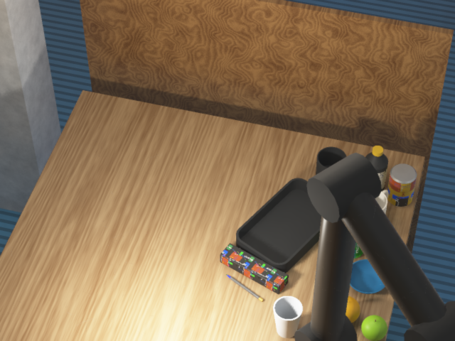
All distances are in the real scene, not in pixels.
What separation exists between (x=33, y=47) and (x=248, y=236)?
110.3 centimetres

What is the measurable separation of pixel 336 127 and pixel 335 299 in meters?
1.035

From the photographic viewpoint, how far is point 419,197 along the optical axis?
371.1cm

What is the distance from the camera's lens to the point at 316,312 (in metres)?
2.702

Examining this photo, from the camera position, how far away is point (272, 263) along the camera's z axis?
10.264 feet

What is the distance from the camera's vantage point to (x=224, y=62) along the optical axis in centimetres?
349.4

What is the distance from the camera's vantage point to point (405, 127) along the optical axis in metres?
3.491

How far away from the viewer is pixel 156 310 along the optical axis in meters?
3.087

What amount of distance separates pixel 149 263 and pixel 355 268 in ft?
1.834

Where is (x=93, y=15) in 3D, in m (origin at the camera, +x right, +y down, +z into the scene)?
(-0.402, -0.466, 3.493)

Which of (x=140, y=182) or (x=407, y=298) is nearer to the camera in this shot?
(x=407, y=298)

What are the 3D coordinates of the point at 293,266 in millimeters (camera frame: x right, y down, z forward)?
(181, 262, 3175)

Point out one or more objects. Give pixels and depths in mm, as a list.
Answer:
- cup [287,315]: 3039 mm
- box [254,268]: 3127 mm

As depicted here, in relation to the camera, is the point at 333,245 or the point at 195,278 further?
the point at 195,278

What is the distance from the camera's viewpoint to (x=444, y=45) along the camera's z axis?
3.213 m

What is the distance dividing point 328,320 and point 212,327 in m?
0.448

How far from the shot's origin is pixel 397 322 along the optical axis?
159.33 inches

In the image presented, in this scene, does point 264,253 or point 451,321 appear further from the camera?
point 264,253
